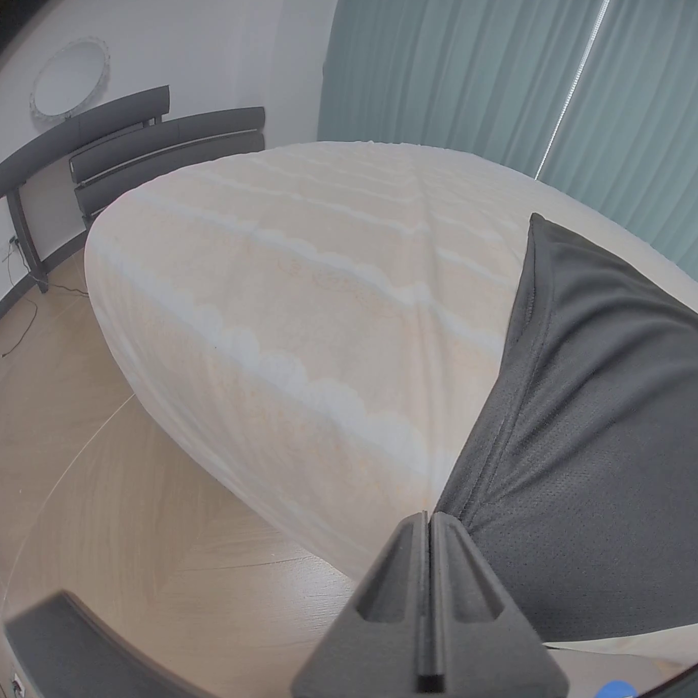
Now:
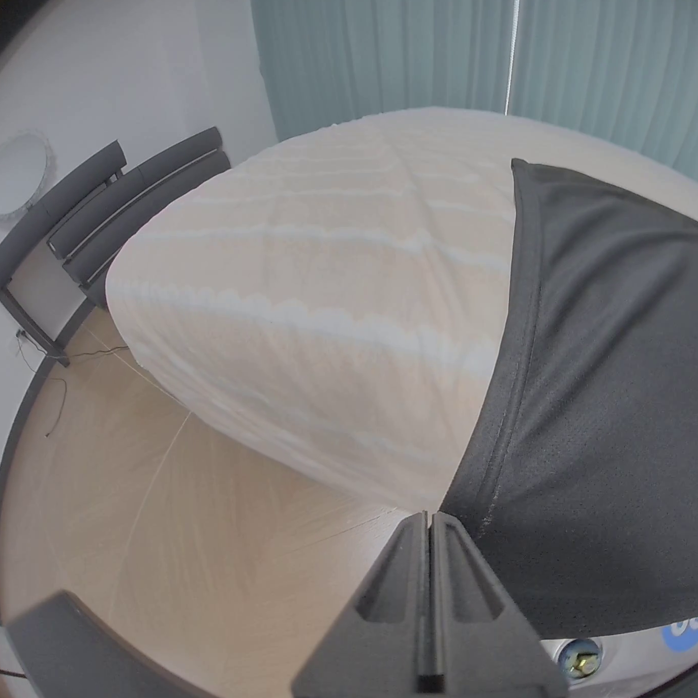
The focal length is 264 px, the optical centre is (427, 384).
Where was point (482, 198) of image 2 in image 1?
[496, 261]
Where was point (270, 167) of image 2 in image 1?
[291, 162]
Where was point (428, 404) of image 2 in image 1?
[374, 507]
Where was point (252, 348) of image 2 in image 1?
[190, 370]
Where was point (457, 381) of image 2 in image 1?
[415, 491]
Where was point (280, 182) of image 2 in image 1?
[293, 182]
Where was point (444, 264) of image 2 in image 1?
[436, 333]
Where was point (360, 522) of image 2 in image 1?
[285, 558]
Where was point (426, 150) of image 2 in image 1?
[452, 193]
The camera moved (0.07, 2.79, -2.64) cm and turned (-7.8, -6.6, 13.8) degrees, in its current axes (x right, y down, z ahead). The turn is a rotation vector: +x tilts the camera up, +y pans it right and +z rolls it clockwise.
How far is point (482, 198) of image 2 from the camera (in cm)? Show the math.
In image 1: (496, 261)
Lens distortion: too large to triangulate
Estimated depth ≈ 20.9 cm
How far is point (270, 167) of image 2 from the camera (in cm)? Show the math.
In image 1: (291, 162)
Lens distortion: too large to triangulate
Estimated depth ≈ 29.2 cm
